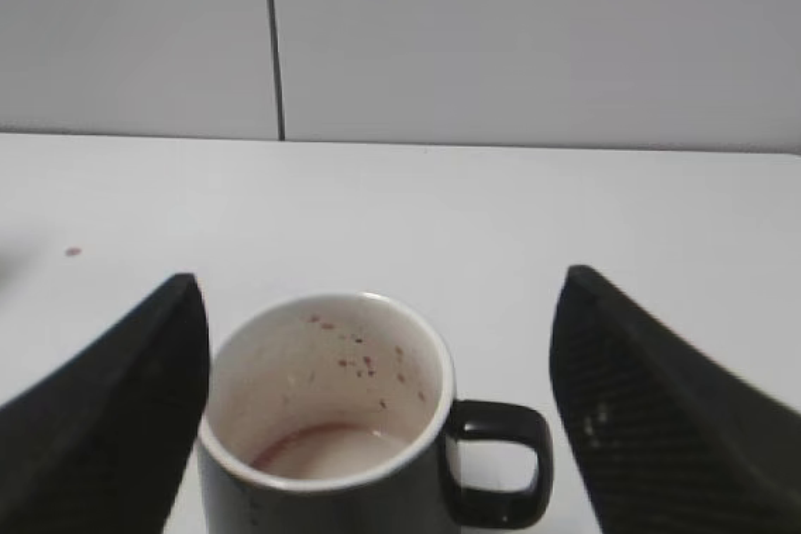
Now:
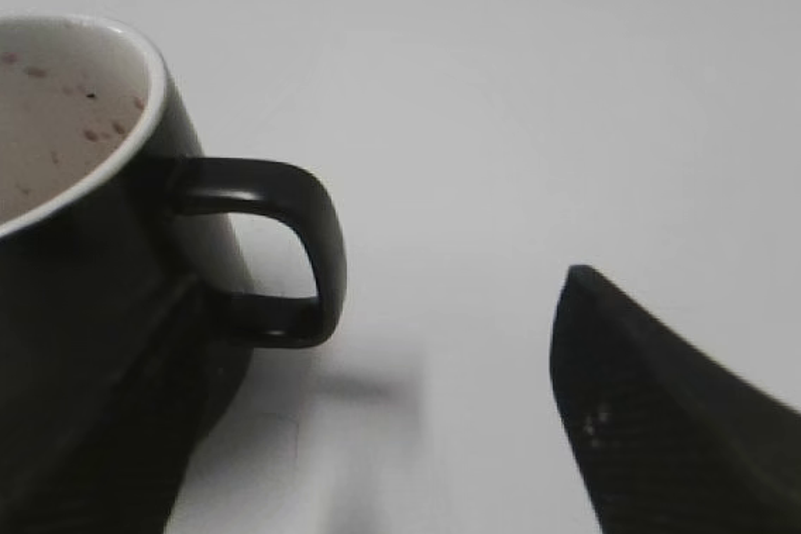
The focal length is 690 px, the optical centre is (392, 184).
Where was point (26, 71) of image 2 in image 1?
[321, 325]
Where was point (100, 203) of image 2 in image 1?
[437, 439]
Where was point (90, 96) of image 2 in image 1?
[358, 341]
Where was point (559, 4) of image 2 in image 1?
[624, 233]
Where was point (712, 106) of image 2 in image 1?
[758, 327]
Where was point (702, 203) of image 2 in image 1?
hidden
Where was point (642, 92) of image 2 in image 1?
[702, 313]
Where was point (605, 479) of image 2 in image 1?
on the gripper
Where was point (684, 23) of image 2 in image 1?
[724, 253]
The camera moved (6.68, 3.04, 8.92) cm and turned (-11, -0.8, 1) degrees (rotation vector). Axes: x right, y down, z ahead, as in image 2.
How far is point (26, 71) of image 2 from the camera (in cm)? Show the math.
Same point in image 1: (321, 325)
Lens distortion: small
Without the rotation = (321, 325) rotated by (11, 0.8, -1) degrees = (333, 192)
Parallax in x = 333 - 26 = 307 px
Pixels from centre = 333 - 392 = -59 px
Depth = (focal length * move right - pixels from centre * move ahead) / parallax = (690 * 6.68 - (-59) * 8.92) / 307 = (4609.2 - (-526.28)) / 307 = 5135.48 / 307 = 16.7 cm
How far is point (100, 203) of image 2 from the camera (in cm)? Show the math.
Same point in image 1: (437, 439)
Lens distortion: small
Without the rotation = (437, 439) rotated by (11, 0.8, -1) degrees = (447, 296)
Parallax in x = 447 - 100 = 347 px
Pixels from centre = 447 - 392 = 55 px
Depth = (focal length * move right - pixels from centre * move ahead) / parallax = (690 * 6.68 - 55 * 8.92) / 347 = (4609.2 - 490.6) / 347 = 4118.6 / 347 = 11.9 cm
